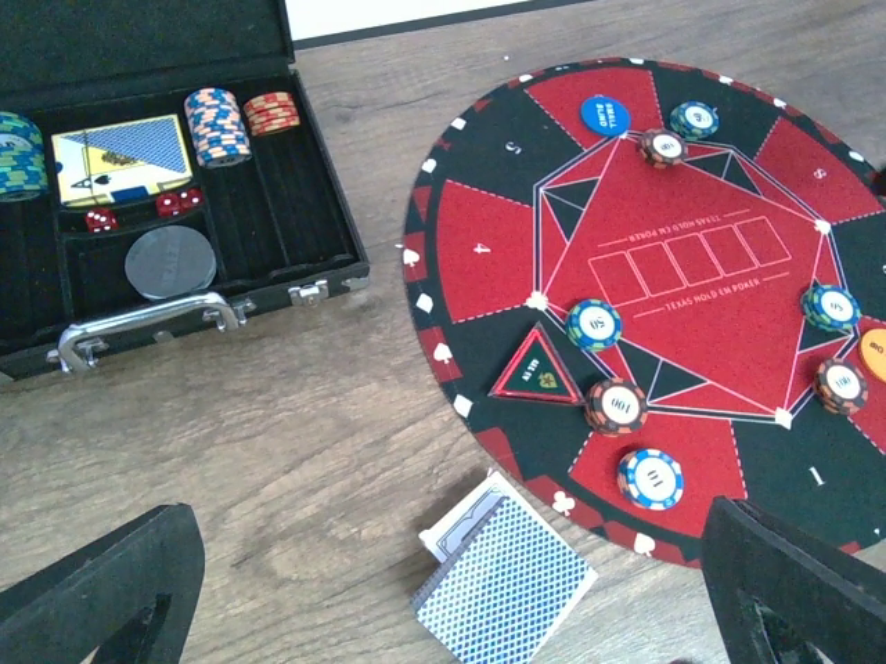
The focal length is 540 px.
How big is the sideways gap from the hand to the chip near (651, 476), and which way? I'd say 0.136 m right.
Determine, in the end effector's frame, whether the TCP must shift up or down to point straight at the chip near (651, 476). Shift down.
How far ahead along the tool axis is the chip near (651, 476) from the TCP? About 0.220 m, forward only.
